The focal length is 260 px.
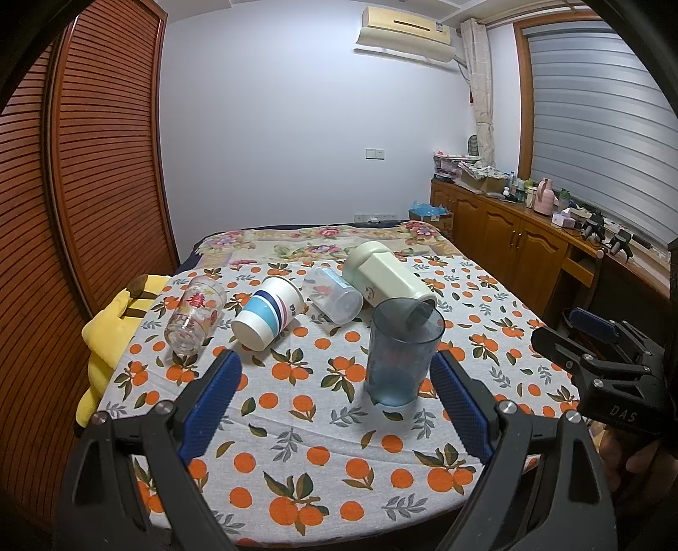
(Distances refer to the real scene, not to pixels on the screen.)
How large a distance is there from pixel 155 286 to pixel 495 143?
2569mm

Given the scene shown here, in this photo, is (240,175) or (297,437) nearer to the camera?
(297,437)

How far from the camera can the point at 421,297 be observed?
0.31m

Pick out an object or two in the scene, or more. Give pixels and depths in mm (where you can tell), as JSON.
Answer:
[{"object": "clear plastic cup", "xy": [333, 294]}, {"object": "table", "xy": [296, 424], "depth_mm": 226}, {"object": "wooden wardrobe", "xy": [85, 190]}, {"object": "cluttered wooden sideboard", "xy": [529, 237], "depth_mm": 1234}, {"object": "printed glass", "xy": [195, 316]}, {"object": "cream mug", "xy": [388, 276], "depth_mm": 345}]

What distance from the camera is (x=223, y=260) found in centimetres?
110.3

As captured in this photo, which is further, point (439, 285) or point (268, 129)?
point (268, 129)

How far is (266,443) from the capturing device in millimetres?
204

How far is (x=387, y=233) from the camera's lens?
4.918ft

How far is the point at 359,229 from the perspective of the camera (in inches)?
60.46

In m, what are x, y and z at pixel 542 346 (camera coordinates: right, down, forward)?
(0.138, 0.043, 0.131)

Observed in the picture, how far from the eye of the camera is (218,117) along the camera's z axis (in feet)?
5.54

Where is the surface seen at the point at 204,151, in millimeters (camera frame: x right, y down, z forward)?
(-1133, -1115, 1803)

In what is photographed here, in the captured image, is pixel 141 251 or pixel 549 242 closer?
pixel 141 251

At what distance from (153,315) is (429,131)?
99.19 inches

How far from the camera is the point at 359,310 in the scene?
1.211 feet

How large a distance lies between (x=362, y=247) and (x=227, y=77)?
2.21 m

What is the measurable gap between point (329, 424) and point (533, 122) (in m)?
2.38

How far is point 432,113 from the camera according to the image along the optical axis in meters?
1.95
